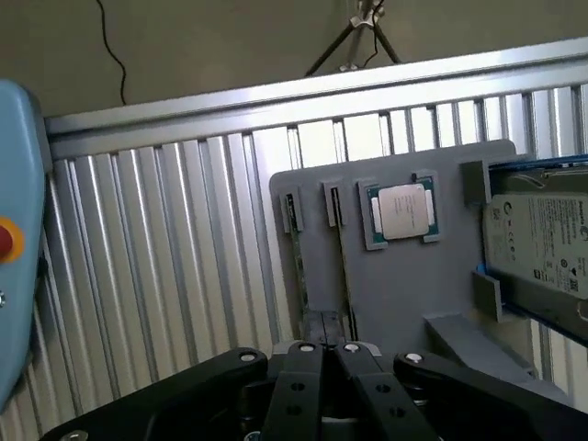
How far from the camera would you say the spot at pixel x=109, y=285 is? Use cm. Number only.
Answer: 33.1
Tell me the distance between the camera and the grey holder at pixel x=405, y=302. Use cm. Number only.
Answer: 31.4
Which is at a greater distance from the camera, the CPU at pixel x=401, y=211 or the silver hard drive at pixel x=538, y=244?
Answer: CPU
